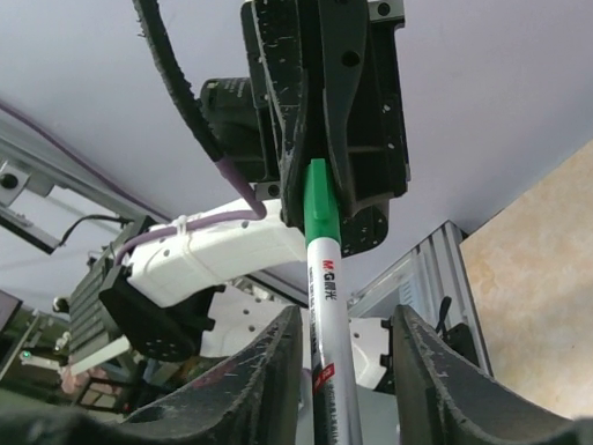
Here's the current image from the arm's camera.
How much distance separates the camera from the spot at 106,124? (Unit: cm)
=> Around 74.2 centimetres
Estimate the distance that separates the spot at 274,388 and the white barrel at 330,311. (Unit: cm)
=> Around 4.4 centimetres
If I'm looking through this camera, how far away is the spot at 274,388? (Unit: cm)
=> Around 8.4 centimetres
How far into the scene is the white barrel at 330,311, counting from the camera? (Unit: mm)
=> Around 126 millimetres
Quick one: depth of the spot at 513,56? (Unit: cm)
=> Around 63.3 centimetres
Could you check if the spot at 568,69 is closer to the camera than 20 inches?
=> Nope
